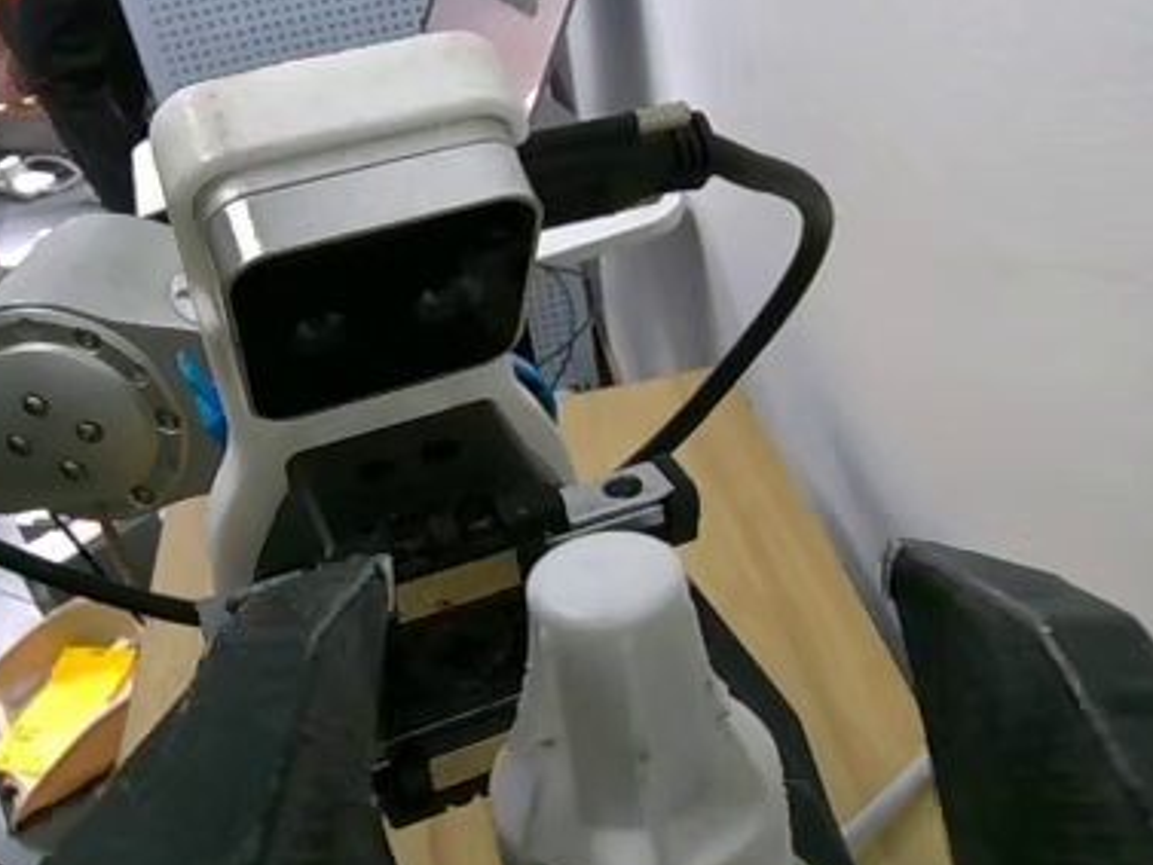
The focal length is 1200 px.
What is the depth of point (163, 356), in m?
0.23
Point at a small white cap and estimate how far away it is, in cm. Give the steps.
Location: (640, 787)
Endpoints: (495, 803), (776, 763)
Size in pixels = √((776 − 495)² + (803 − 763)²) = 284 px
Real size ≈ 2.5 cm
Distance = focal length × real size ÷ size in pixels = 1200 × 2.5 ÷ 284 = 10.6 cm
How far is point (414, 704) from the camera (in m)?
0.18
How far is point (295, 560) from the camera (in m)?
0.18
